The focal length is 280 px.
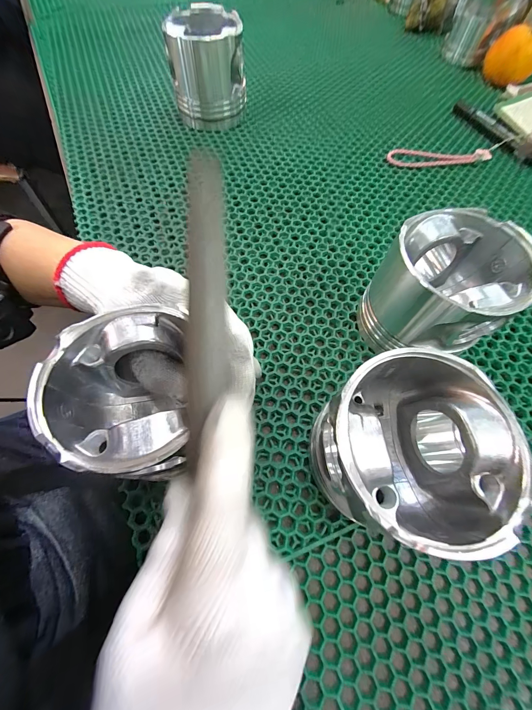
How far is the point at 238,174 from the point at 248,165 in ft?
0.070

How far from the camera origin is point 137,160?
1.171ft

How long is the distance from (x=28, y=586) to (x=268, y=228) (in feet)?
1.254

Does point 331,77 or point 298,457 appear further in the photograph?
point 331,77

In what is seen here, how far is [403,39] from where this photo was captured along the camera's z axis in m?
0.535

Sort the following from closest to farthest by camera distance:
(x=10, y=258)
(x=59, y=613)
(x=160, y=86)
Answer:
(x=10, y=258)
(x=59, y=613)
(x=160, y=86)

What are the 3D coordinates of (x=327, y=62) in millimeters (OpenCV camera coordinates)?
(132, -627, 603)

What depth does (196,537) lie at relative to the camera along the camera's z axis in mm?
107

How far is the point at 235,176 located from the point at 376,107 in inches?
17.83

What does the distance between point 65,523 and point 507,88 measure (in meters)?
0.788

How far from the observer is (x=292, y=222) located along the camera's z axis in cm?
31.4

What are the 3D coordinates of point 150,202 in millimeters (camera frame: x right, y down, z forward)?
(-134, -177, 326)

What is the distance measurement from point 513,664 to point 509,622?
2.0cm

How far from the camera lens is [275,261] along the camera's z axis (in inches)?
11.45

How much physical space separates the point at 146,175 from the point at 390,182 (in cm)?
30.0

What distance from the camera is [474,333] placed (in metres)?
0.207

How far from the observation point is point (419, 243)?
20.3cm

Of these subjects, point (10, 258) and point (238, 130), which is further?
point (238, 130)

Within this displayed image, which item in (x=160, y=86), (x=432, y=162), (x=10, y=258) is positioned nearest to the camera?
(x=10, y=258)

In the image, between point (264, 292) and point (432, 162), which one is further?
point (432, 162)

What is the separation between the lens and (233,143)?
371mm

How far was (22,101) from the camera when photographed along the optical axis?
28.17 inches

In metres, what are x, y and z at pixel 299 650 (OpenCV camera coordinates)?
(0.015, 0.134, 0.127)
